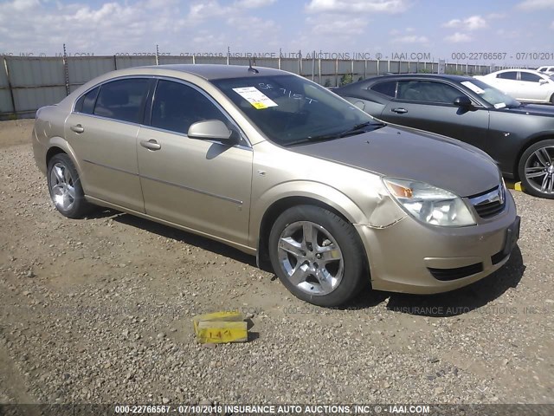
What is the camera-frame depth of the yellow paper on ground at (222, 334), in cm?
322.5
